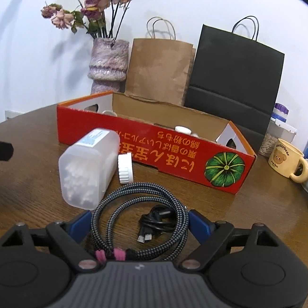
What's the z-distance of the plastic jar near column 90, row 165 from the camera? I need it in meters. No need to be exact. Return JSON. -> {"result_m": 0.15}
What's the z-distance of the spot at pixel column 93, row 57 from the camera? I need it in meters. No need to be exact. Return JSON. -> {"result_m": 0.49}
What's the z-distance of the spot at pixel column 260, row 190 from the camera? I need it in meters. No need to be exact. Return JSON. -> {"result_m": 0.29}
